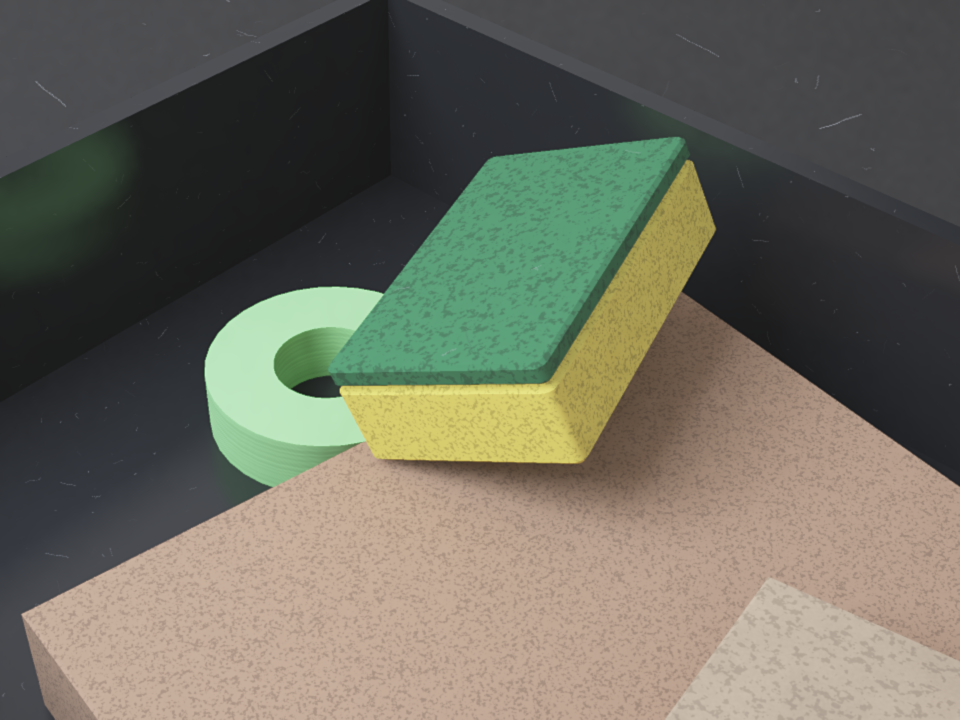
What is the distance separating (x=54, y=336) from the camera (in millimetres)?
460

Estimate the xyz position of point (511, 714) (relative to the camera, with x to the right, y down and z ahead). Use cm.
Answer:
(0.7, 7.7, 33.1)

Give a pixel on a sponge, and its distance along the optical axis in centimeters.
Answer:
(528,306), 36.2 centimeters

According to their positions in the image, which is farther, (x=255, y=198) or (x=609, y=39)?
(x=609, y=39)

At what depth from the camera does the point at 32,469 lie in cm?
43.4

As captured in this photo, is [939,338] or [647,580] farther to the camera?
[939,338]

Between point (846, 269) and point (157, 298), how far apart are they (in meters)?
0.213

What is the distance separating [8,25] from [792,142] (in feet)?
1.065

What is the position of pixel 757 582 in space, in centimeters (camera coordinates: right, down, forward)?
(6.5, 5.2, 36.1)

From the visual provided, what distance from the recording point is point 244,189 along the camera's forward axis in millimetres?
496

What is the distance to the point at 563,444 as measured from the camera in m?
0.353

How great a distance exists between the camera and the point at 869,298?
0.433m

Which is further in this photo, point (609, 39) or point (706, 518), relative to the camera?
point (609, 39)

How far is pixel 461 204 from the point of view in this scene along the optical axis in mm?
418

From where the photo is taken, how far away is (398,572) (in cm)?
36.1

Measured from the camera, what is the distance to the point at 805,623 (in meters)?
0.316

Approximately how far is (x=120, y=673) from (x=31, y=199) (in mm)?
154

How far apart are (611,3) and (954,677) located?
42.1cm
